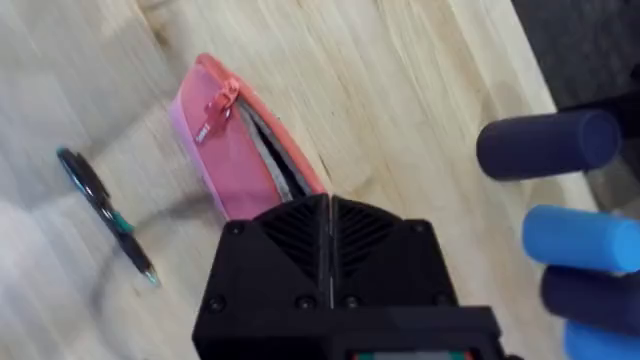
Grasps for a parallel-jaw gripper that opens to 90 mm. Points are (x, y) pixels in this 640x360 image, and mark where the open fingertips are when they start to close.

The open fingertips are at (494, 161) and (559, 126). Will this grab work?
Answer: No

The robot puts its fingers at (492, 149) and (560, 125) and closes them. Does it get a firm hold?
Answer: No

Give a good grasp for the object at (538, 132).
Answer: [[559, 101], [570, 184]]

